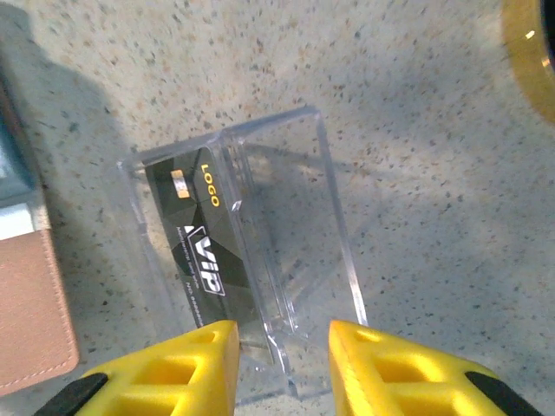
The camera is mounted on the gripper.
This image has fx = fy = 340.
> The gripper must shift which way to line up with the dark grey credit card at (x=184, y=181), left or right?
left
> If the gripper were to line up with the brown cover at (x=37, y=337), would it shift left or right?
left
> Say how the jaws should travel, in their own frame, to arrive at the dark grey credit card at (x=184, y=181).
left 3.7 cm, then up 2.6 cm, then forward 5.2 cm
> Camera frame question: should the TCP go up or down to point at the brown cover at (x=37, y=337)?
down
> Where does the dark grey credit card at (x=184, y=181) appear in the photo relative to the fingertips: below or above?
above
